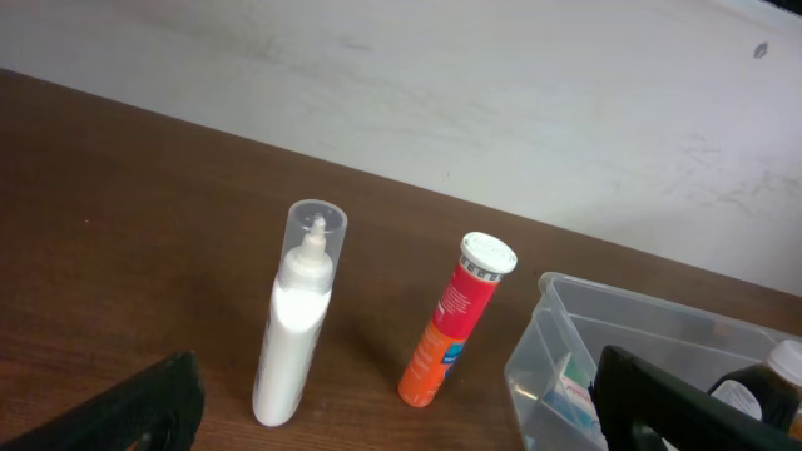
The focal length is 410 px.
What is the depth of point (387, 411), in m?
0.285
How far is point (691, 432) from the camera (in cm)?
6.5
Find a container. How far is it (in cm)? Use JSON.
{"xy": [592, 315], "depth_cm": 32.7}
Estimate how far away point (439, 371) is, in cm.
28.0
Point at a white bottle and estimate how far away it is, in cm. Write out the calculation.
Pixel: (316, 223)
Endpoints: (270, 308), (322, 319)
Span in the image = sqrt((322 - 270)^2 + (319 - 308)^2) = 53 px
Physical span ≈ 2.6 cm
Depth = focal length * physical span / span in the image = 410 * 2.6 / 53 = 20.1 cm
